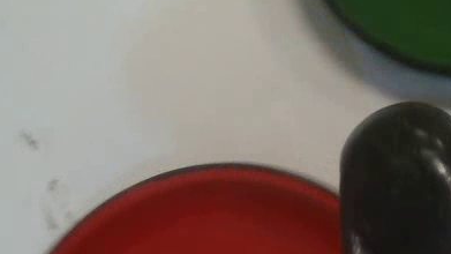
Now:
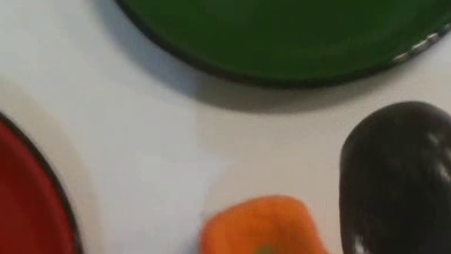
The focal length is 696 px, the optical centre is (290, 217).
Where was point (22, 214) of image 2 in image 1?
out of view
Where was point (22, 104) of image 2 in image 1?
[300, 167]
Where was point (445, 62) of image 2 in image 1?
out of view
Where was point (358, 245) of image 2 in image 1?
moved
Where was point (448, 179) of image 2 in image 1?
moved
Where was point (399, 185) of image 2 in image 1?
moved
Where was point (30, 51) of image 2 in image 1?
[290, 118]
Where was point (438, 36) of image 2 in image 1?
out of view
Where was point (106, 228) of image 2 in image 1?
hidden
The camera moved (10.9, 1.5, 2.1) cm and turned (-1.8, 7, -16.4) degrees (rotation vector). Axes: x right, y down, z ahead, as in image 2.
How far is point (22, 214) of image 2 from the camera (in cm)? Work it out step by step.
Same point in image 1: out of view, so can't triangulate
Depth ≈ 35.1 cm
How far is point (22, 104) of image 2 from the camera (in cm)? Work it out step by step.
Same point in image 1: (300, 167)
Lens distortion: small
With the camera's turn undone = (300, 167) rotated by (1.8, -7, 16.4) degrees = (233, 138)
Shift in x = 233 - 22 = 211 px
Pixels from centre = 233 - 290 = -57 px
Depth = (focal length × move right - pixels from centre × move ahead) / shift = (696 × 10.9 - (-57) × 2.1) / 211 = (7586.4 - (-119.7)) / 211 = 7706.1 / 211 = 36.5 cm
